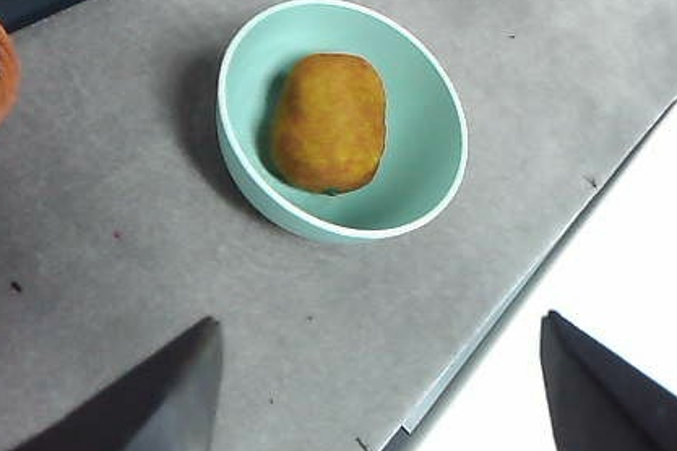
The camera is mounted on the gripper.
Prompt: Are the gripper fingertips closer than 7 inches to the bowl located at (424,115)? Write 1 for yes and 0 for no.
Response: 0

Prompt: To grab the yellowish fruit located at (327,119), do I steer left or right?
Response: Left.

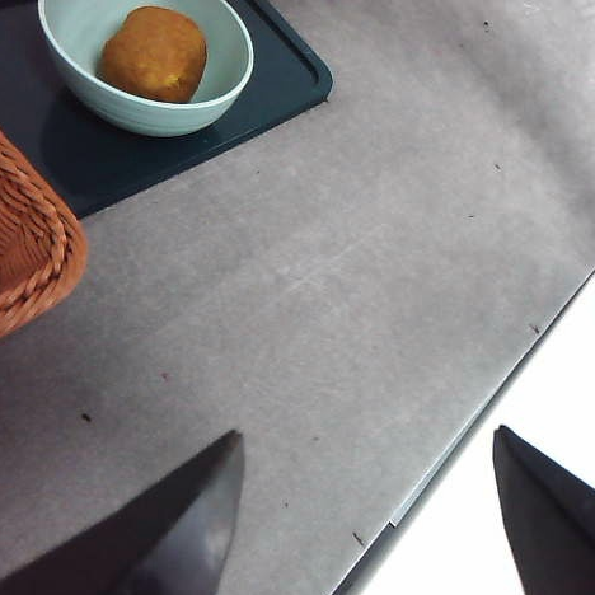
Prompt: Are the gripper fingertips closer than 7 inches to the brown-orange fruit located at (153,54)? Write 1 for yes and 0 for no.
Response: 0

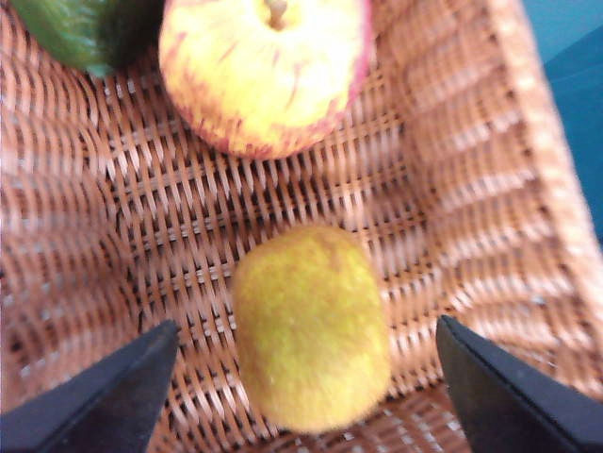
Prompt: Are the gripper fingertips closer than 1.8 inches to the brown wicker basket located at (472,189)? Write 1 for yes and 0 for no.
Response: 0

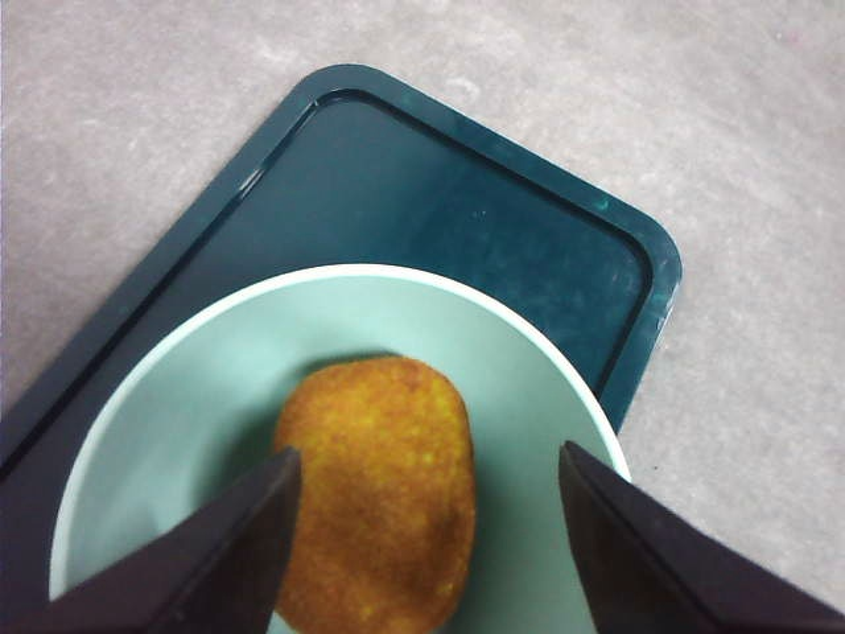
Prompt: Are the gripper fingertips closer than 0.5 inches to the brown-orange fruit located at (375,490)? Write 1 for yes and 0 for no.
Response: 0

